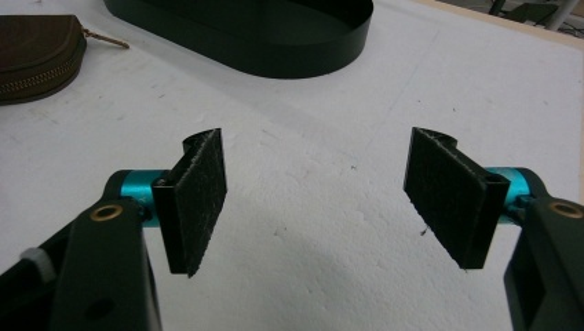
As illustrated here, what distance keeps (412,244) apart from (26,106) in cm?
26.4

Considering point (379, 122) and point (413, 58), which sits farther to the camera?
point (413, 58)

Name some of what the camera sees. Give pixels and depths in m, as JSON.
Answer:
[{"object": "pouch", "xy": [37, 55], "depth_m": 0.204}]

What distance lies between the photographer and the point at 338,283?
13.6cm

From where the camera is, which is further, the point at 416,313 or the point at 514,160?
the point at 514,160

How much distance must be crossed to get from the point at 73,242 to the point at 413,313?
0.13m

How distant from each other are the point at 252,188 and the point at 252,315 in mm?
66

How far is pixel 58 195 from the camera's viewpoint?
0.534ft

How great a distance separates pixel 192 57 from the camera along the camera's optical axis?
25.3cm

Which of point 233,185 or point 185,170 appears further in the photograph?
point 233,185

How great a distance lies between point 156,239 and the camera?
0.14m

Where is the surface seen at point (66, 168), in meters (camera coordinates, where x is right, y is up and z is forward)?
(-0.132, -0.002, 0.174)

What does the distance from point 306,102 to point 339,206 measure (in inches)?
3.49

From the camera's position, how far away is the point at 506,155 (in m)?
0.19

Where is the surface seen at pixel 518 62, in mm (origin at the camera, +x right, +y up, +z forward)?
(200, 90, 262)

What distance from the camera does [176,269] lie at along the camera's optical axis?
0.08 m

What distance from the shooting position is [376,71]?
0.807 ft

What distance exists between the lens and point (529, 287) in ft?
0.21
